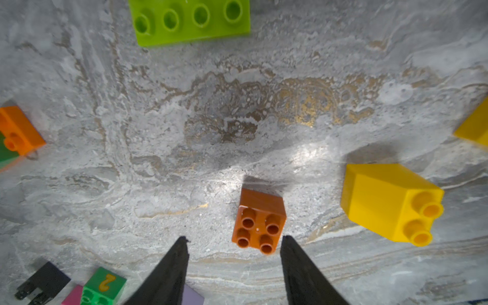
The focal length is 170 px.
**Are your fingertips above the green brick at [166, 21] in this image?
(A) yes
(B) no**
B

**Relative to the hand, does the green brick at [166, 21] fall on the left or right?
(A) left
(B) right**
A

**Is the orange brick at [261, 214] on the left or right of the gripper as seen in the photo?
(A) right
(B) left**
A

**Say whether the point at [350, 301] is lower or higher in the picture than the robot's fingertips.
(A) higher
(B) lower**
B

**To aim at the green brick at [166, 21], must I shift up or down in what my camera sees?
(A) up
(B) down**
A

